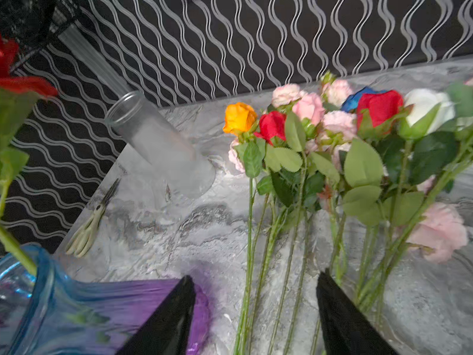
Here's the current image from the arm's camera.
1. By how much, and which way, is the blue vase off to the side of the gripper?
144 millimeters to the left
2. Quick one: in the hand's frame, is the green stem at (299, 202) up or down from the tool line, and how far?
76 millimeters down
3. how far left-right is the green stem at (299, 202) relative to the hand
66 millimeters to the right
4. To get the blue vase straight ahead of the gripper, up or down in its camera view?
down
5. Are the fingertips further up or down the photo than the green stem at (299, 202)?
down
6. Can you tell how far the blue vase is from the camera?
138 millimeters
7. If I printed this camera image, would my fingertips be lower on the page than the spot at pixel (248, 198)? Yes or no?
yes
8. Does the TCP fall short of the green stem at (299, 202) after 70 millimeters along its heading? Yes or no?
yes
